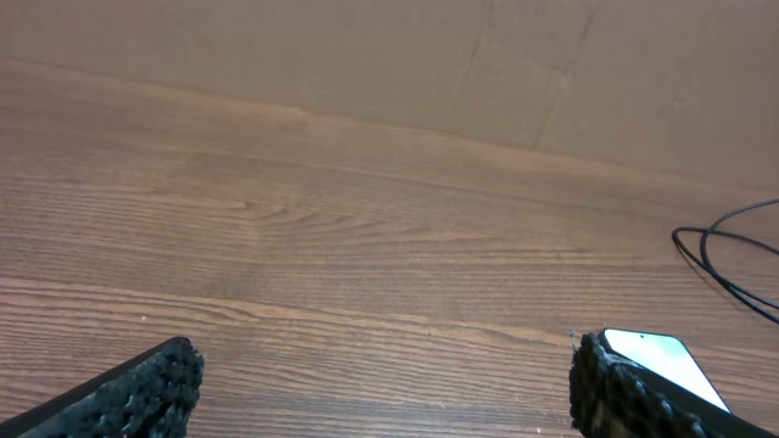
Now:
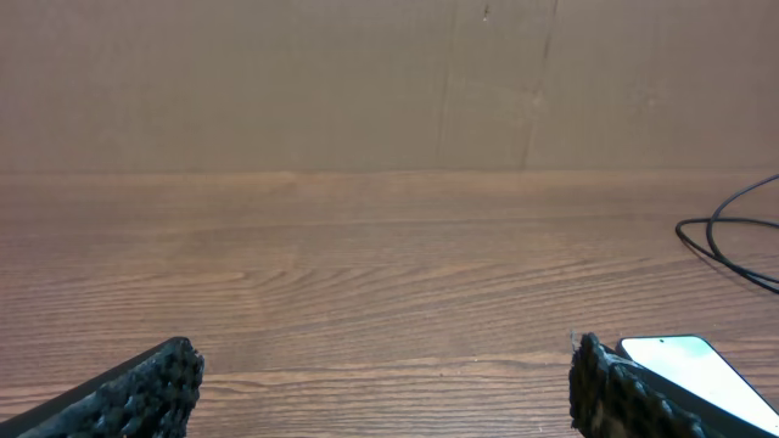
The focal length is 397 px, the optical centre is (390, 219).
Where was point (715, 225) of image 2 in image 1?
[710, 237]
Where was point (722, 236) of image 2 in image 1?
[714, 248]
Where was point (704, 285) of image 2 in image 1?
[689, 291]
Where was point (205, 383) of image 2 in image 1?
[197, 305]
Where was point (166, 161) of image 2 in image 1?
[174, 74]
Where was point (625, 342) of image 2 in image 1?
[607, 332]
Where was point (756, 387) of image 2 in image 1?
[720, 392]
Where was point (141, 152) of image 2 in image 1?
[149, 61]
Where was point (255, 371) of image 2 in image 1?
[248, 301]
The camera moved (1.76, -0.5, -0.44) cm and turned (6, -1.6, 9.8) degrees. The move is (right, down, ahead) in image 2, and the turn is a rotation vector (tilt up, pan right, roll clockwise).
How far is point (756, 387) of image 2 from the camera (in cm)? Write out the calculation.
In image 1: (720, 392)
Lens distortion: small
Corrected for the turn = (720, 392) rotated by (-6, 1.6, -9.8) degrees = (786, 383)
Disparity in x = 786 − 756 = 30 px
Pixels from centre = 786 − 390 = 396 px
Depth = (focal length × move right − pixels from centre × move ahead) ÷ disparity = (397 × 1.76 − 396 × (-0.44)) ÷ 30 = (698.72 − (-174.24)) ÷ 30 = 872.96 ÷ 30 = 29.1 cm
